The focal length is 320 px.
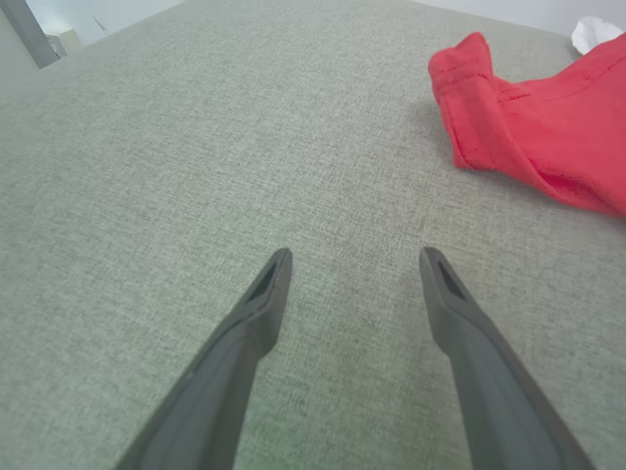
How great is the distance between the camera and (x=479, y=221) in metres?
0.130

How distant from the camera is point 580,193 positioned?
124mm

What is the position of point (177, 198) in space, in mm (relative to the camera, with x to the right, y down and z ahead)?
(-62, -17, 154)

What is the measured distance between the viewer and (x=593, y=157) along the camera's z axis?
0.128 meters

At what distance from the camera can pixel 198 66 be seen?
0.220 meters

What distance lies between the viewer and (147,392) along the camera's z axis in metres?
0.113

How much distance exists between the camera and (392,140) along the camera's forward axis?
0.532 ft

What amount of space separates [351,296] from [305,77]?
14.8 cm

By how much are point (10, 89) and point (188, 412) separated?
0.279 meters

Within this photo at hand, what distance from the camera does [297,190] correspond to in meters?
0.149

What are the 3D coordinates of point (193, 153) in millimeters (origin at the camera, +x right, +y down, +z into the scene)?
(-60, -41, 169)

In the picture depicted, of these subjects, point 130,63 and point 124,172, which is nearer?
point 124,172

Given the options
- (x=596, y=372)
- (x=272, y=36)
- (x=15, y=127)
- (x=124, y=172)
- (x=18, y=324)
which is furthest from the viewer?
(x=272, y=36)

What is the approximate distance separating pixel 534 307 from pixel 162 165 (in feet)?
0.589

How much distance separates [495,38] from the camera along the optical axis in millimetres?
238

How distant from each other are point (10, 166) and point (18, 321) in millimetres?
96

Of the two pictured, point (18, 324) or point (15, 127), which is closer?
point (18, 324)

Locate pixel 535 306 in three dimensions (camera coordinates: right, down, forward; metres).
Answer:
(0.084, 0.027, 0.108)

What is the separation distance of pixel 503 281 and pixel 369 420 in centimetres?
7.3

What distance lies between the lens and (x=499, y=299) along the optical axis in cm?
11.1

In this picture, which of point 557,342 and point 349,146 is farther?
point 349,146

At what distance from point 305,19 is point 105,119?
17.3cm

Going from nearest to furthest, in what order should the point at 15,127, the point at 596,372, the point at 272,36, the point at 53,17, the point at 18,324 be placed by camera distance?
the point at 596,372 < the point at 18,324 < the point at 15,127 < the point at 272,36 < the point at 53,17
